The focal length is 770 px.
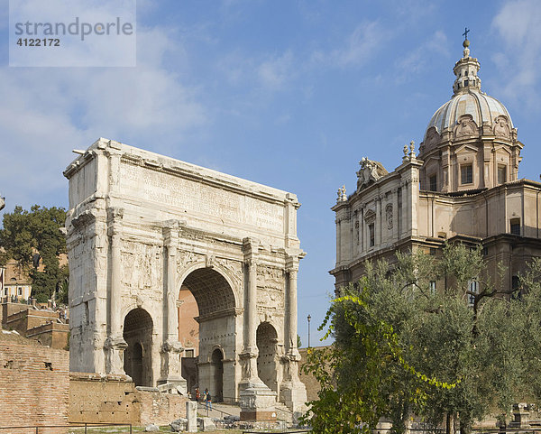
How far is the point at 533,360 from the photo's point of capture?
23.5m

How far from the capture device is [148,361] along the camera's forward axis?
37250 millimetres

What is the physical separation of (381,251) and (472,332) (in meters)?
29.5

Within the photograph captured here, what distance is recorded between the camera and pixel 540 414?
2906 centimetres

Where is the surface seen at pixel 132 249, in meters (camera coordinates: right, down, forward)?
(-6.63, 1.56, 36.94)

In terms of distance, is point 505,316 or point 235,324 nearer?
point 505,316

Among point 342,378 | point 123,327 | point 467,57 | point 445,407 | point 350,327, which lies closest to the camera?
point 342,378

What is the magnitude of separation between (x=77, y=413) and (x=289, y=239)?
1987cm

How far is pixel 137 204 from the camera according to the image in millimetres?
37688

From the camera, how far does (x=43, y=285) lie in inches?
2965

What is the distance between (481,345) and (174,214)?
68.1 ft

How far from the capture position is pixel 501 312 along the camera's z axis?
2377 cm

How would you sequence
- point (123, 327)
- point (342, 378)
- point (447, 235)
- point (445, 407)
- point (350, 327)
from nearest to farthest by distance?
point (342, 378) → point (445, 407) → point (350, 327) → point (123, 327) → point (447, 235)

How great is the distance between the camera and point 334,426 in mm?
14062

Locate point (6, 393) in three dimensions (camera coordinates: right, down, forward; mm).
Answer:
(-6317, 4233, 18359)

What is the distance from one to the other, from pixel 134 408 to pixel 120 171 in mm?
12522

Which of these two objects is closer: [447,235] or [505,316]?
[505,316]

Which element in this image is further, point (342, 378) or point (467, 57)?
point (467, 57)

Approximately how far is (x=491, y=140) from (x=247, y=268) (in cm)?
2403

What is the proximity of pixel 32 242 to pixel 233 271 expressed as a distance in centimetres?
4065

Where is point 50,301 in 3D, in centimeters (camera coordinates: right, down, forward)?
(-2017, 775, 7012)

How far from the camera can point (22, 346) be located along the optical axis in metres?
18.9

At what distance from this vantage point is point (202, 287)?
4319cm
